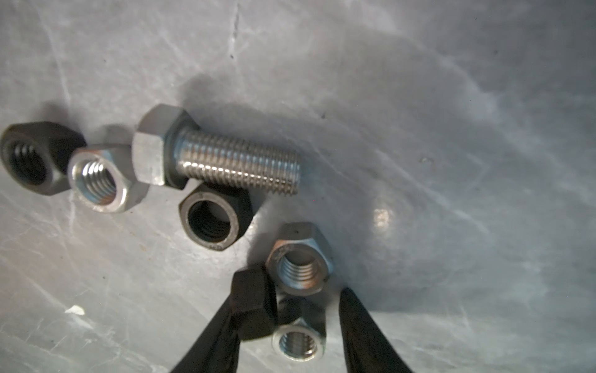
In the real scene, the small silver nut near (298, 342) and the silver bolt near (226, 158) are separated by 8.4cm, point to point.
Seen from the camera, the black nut near (255, 303) lies at a depth of 7.7cm.
The surface at (306, 13) has a depth from the camera of 6.5cm.
From the camera, the small silver nut near (298, 342) is more distant than the silver bolt near (226, 158) by 2.9cm.
